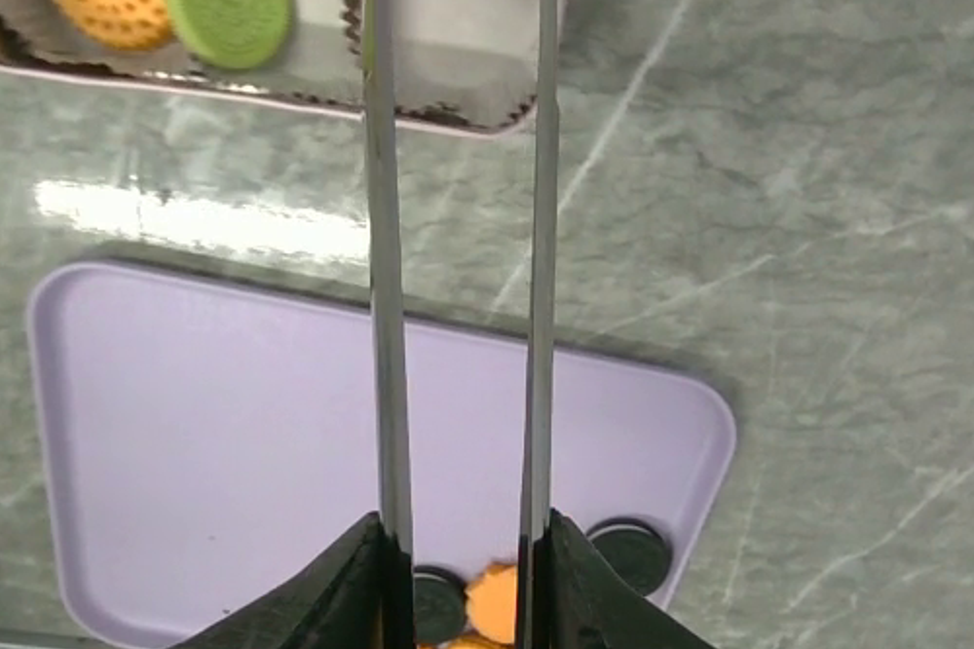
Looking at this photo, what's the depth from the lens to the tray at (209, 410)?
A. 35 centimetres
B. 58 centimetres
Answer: A
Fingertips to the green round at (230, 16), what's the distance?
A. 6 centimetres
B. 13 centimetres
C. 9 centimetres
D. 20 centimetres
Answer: D
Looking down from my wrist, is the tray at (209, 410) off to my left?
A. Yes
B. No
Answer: A
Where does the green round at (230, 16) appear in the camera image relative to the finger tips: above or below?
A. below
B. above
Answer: B
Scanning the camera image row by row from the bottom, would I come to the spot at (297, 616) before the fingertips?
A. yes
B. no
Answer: A
